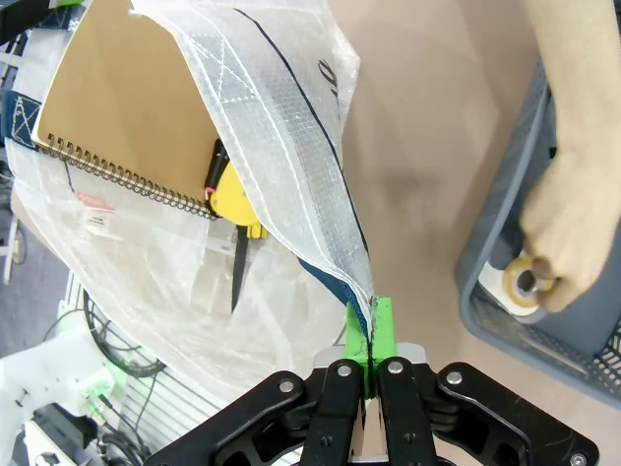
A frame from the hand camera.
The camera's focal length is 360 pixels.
The surface at 17,226 has a depth from the camera of 2.07 metres.
The surface at 487,96 is at a depth of 0.33 metres.
The 3D distance between the surface at 452,119 and the surface at 17,226 comes to 2.93 metres.
The picture puts the surface at 452,119 at a depth of 0.33 metres.
Along the camera's viewing axis, the surface at 392,250 is 0.34 metres out.
Between the surface at 256,303 and the surface at 525,301, the distance is 0.27 metres.
The z-distance from the camera to the surface at 256,303 is 0.36 metres.
The distance between the lens and the surface at 525,301 is 0.30 metres.
